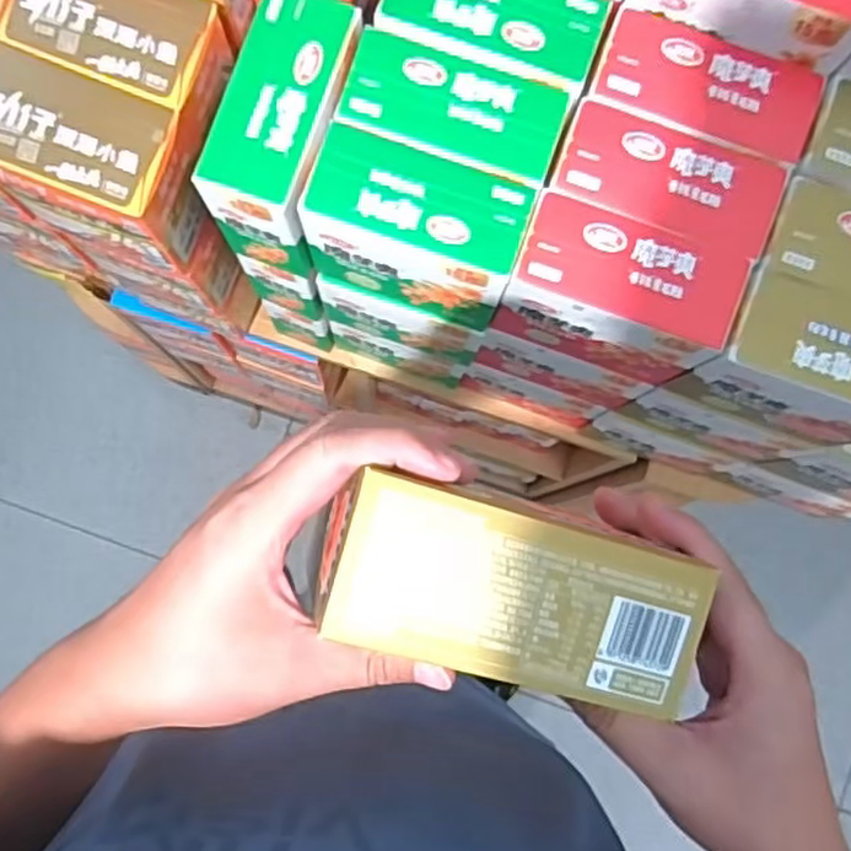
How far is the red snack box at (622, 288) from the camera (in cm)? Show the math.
Edge pixels: (517, 259), (731, 333)
Physical size ~ 15.3 cm
Apparent size = sqrt((731 - 517)**2 + (333 - 259)**2) = 226 px
Focal length ~ 810 px
Distance = focal length * physical size / apparent size = 810 * 15.3 / 226 = 54.8 cm
